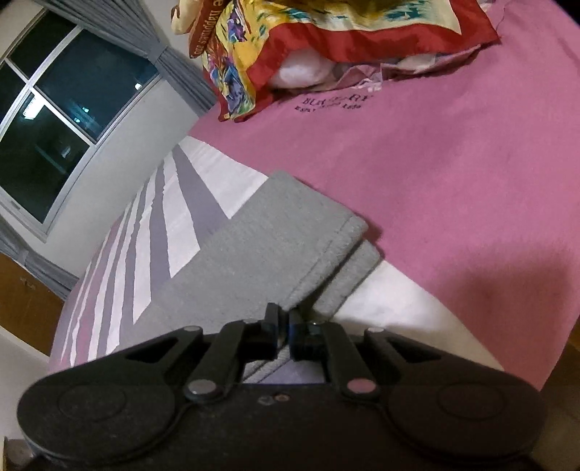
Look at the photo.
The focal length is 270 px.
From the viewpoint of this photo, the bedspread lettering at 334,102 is 34.3 centimeters away.
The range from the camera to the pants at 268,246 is 19.3 centimeters.
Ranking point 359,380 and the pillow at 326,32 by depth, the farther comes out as the pillow at 326,32.
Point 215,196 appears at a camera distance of 38.2 centimeters.
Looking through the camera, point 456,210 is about 14.3 centimeters away.
